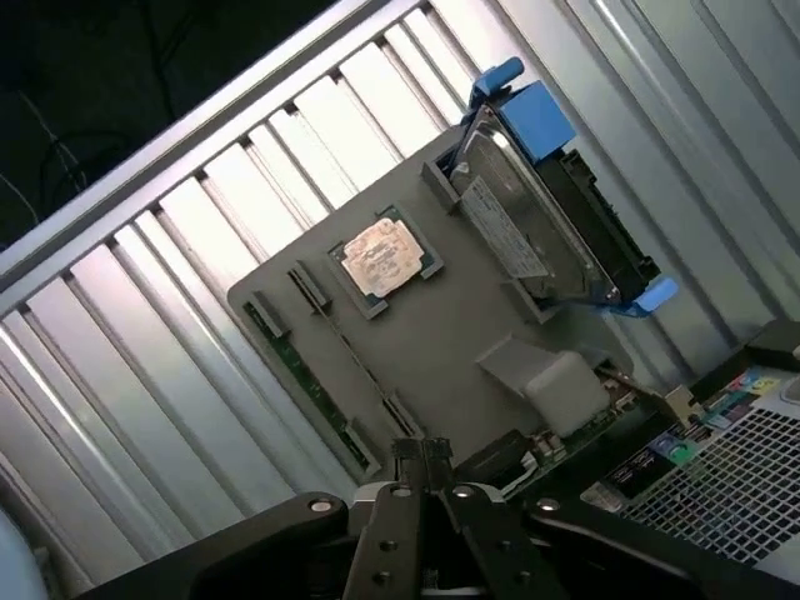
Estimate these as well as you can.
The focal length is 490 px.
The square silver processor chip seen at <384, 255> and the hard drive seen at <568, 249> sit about fifteen centimetres from each other.
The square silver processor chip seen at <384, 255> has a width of five centimetres.
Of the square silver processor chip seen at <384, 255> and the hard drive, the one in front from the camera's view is the hard drive.
